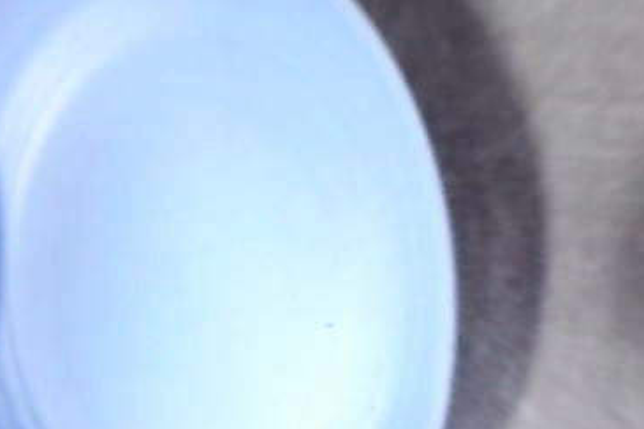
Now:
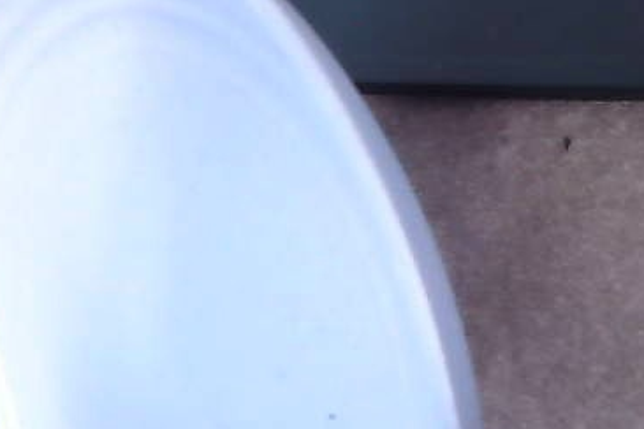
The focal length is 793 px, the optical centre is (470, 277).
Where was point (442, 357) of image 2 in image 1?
moved
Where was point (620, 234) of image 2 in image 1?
[521, 75]
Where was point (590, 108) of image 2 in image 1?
out of view
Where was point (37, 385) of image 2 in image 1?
out of view
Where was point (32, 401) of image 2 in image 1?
out of view
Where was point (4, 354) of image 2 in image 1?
out of view
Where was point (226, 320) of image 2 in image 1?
out of view
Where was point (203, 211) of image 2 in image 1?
out of view
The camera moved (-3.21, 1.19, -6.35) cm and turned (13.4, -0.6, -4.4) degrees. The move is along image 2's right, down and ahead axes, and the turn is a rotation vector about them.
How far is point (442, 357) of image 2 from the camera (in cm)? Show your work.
Match in image 1: it moved, so can't triangulate
Depth ≈ 9.6 cm
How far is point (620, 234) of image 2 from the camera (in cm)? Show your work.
Match in image 1: (521, 75)
Lens distortion: small
Without the rotation = (521, 75) rotated by (-13.4, 0.6, 4.4) degrees = (536, 269)
Disparity in x = 536 - 620 = -84 px
Pixels from centre = 536 - 470 = 66 px
Depth = (focal length * move right - pixels from centre * move ahead) / disparity = (793 * (-3.21) - 66 * (-6.35)) / (-84) = (-2545.53 - (-419.1)) / (-84) = -2126.43 / (-84) = 25.3 cm
